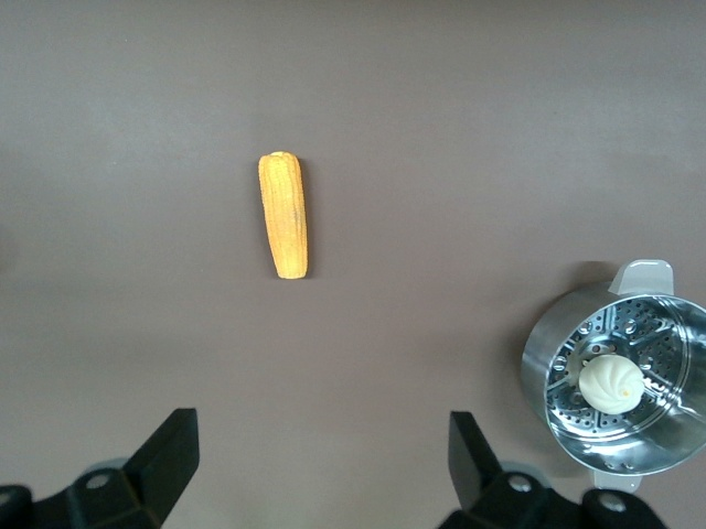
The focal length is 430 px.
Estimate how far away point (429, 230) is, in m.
0.56
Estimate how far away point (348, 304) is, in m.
0.57
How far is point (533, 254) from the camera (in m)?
0.56
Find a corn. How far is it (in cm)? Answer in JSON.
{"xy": [280, 173], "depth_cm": 49.9}
